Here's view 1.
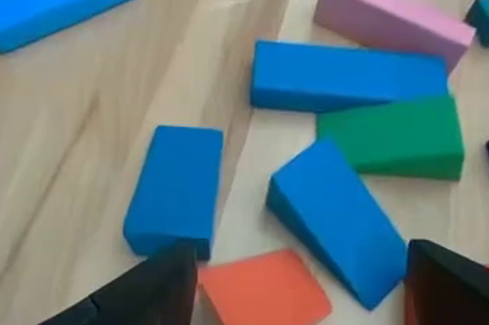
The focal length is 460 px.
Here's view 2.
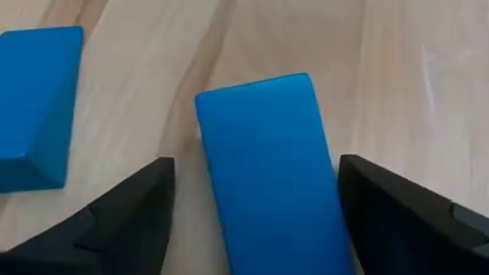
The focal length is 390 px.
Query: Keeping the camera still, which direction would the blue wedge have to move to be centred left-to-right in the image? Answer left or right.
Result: right
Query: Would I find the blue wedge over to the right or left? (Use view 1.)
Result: right
